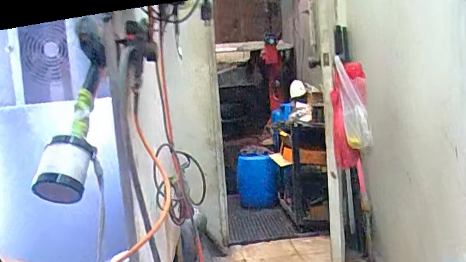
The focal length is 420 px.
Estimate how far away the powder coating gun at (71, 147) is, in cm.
81.5
